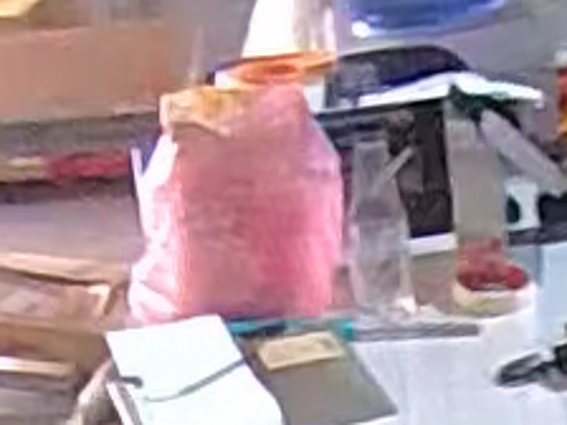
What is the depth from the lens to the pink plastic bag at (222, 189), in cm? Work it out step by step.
Edges: (235, 87), (235, 319)
Real size across the view ≈ 22.5 cm
Apparent size = 319 − 87 = 232 px
Focal length ≈ 1530 px
Depth = focal length × real size ÷ apparent size = 1530 × 22.5 ÷ 232 = 148.4 cm
